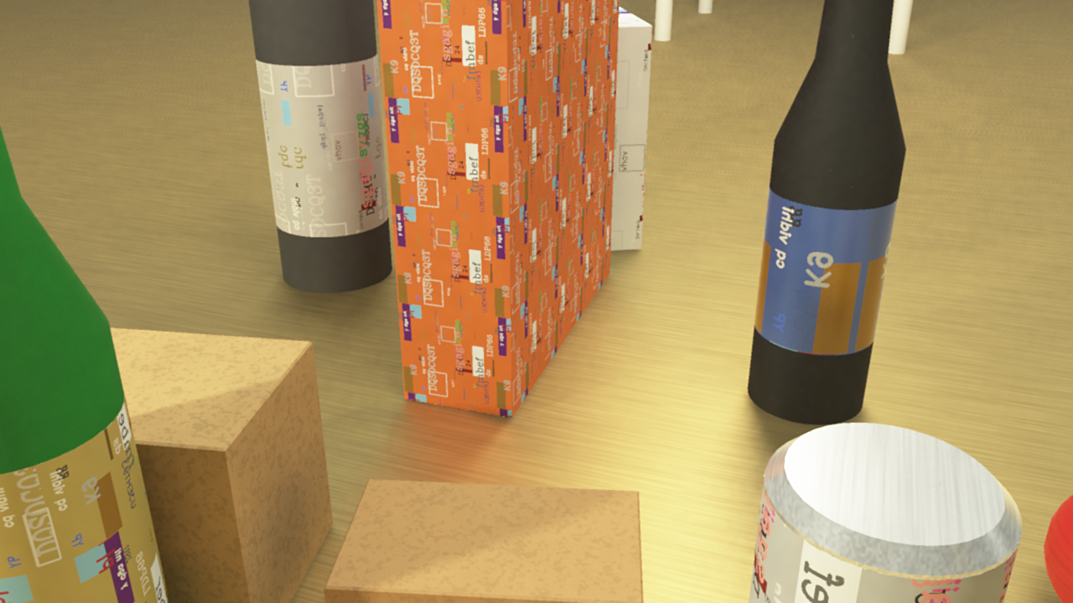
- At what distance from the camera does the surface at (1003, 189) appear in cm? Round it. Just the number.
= 83
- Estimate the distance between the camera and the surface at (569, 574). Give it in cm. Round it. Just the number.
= 31
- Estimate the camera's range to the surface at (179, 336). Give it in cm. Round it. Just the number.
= 36
